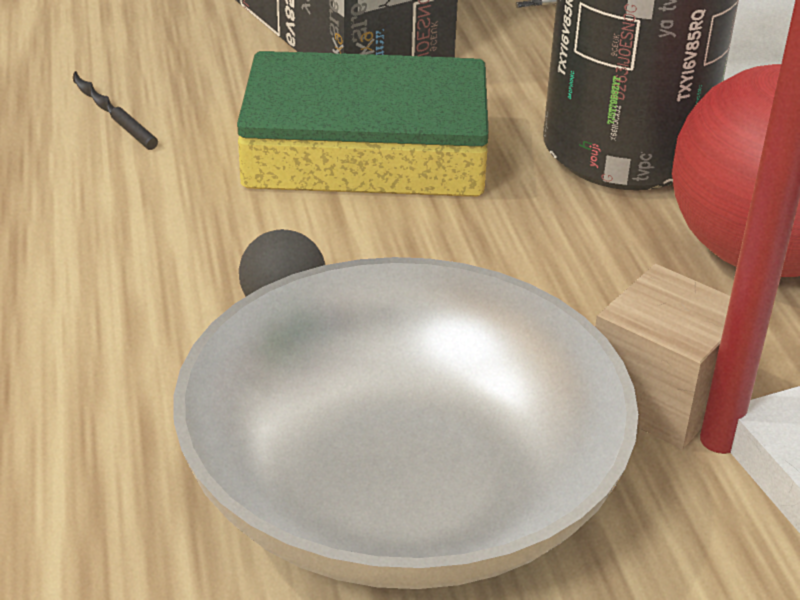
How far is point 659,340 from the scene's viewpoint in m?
0.37

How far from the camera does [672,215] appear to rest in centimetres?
48.2

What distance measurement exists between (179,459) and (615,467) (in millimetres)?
124

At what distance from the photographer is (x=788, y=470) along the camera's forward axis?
1.182ft

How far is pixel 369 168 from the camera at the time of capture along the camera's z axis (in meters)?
0.48

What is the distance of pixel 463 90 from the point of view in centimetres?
49.4

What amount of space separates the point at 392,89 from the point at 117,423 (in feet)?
0.57

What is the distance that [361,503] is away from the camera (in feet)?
1.18

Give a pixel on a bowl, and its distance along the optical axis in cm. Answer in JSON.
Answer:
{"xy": [405, 420], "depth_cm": 38.6}

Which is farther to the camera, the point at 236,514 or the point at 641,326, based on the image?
the point at 641,326

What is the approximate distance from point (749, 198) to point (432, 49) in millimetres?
189

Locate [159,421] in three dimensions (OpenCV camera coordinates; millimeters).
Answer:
(-70, 35, 389)

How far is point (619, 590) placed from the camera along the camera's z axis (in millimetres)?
343

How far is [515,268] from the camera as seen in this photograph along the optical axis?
45.3cm

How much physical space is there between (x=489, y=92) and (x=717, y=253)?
14.7 centimetres

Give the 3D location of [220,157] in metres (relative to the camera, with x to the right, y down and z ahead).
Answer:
(-0.068, -0.054, 0.506)

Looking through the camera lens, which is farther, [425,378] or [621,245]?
[621,245]

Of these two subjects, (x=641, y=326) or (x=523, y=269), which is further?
(x=523, y=269)

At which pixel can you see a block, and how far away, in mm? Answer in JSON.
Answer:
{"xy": [667, 348], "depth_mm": 369}
